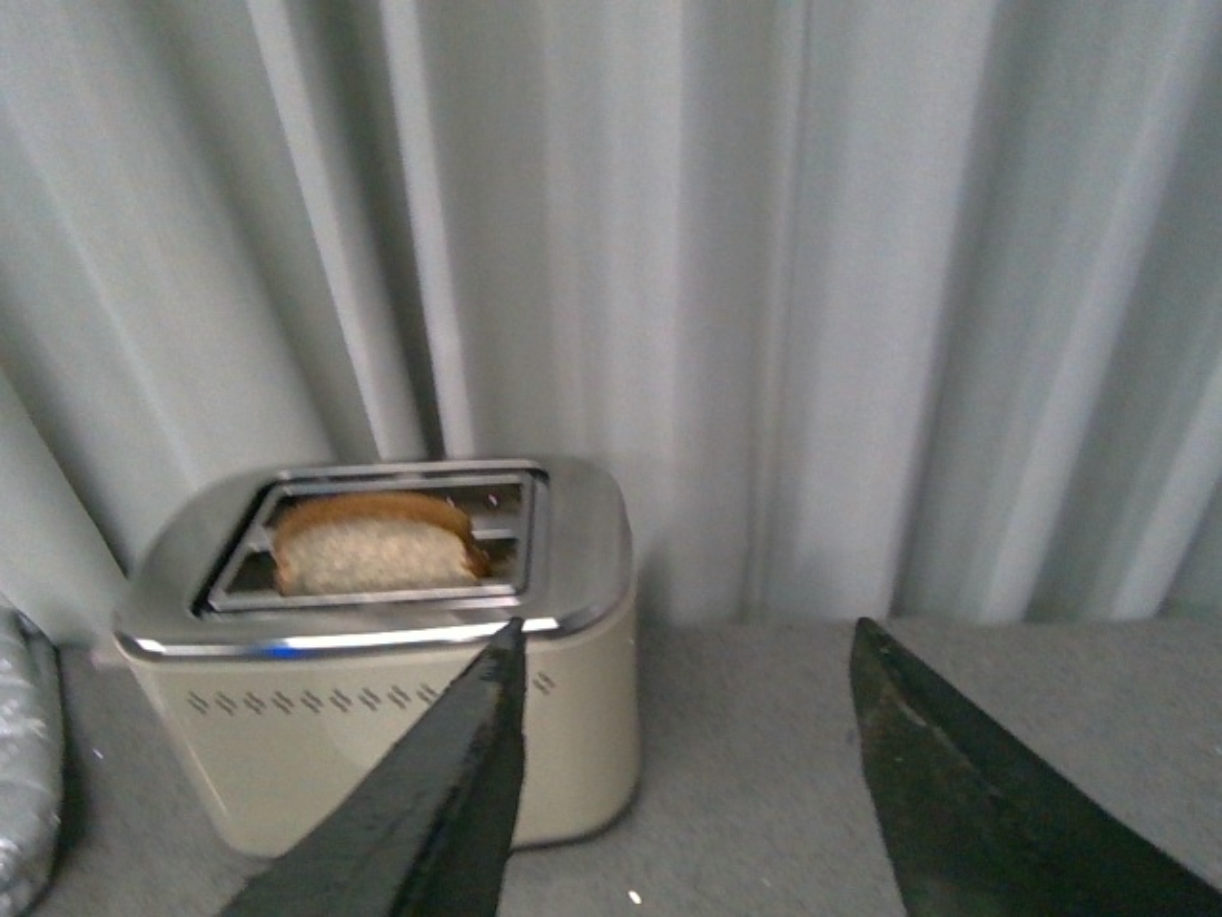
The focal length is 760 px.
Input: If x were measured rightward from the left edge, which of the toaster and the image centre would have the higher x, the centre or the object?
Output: the centre
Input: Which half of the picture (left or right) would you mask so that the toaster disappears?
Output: left
